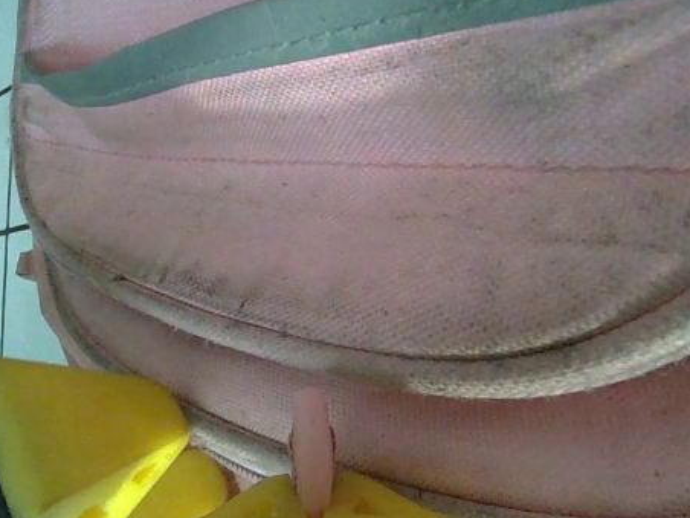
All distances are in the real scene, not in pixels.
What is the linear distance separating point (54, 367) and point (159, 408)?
2.1 centimetres

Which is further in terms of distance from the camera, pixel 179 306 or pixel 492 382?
pixel 179 306

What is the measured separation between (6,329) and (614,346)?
387 mm

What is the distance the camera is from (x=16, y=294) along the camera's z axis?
0.367 meters

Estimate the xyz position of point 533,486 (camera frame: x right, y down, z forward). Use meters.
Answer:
(0.027, 0.033, 0.087)

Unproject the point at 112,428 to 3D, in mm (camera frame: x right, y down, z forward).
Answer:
(-41, 30, 103)

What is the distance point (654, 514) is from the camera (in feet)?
0.260

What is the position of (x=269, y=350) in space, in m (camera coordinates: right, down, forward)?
(-0.013, 0.016, 0.104)

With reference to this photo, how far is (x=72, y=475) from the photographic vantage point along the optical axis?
0.090 m

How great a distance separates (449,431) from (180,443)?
0.049 meters

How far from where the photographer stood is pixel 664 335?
0.250 feet

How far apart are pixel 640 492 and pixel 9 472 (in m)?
0.090

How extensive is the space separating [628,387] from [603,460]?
0.035 feet

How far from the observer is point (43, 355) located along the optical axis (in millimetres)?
338

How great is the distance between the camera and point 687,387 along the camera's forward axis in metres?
0.078

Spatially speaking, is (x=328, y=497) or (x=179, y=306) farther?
(x=179, y=306)

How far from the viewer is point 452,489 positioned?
0.307 feet

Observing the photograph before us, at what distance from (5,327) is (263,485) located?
356mm

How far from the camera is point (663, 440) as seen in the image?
0.261 feet

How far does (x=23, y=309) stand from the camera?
35.8 centimetres
